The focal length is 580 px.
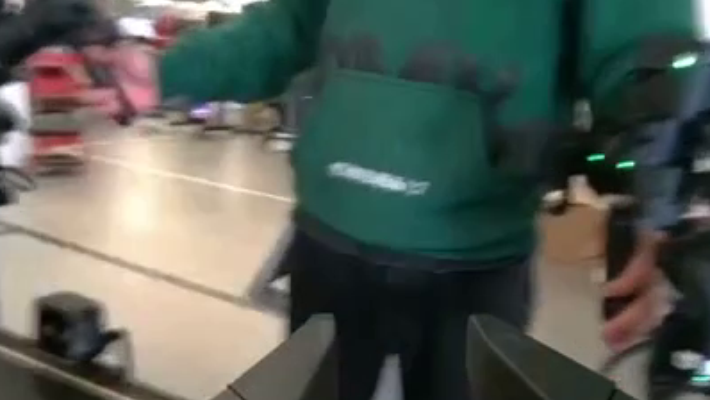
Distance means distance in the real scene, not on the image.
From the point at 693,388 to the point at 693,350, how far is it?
30 millimetres

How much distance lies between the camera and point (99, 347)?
0.436 meters

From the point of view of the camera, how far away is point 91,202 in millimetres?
3781

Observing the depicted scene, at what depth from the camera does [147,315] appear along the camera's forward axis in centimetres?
240.3

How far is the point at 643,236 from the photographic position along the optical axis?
0.460 metres

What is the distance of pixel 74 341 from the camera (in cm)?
42.4

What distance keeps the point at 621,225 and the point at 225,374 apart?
1.819 meters

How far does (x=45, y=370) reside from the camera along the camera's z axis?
42.4cm

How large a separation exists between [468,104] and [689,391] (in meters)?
0.338

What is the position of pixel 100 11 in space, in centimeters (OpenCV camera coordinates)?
(-29.3, -21.6, 67.6)

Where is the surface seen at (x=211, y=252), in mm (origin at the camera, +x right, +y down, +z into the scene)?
(-794, 293, 3182)

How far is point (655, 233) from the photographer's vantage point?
455 mm

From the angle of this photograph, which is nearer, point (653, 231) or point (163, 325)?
point (653, 231)

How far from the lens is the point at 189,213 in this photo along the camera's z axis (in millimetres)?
3824

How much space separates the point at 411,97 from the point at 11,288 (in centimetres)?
248.3

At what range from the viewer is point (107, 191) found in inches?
161.29

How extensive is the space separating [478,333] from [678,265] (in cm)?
42.1

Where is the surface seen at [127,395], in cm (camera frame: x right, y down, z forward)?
(-16.3, 14.0, 40.3)

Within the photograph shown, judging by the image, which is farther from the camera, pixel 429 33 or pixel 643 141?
pixel 429 33

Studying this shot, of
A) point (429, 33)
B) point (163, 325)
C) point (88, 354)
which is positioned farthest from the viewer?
point (163, 325)

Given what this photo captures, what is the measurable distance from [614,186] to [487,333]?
418 millimetres

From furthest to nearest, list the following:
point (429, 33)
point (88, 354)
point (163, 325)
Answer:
point (163, 325) → point (429, 33) → point (88, 354)
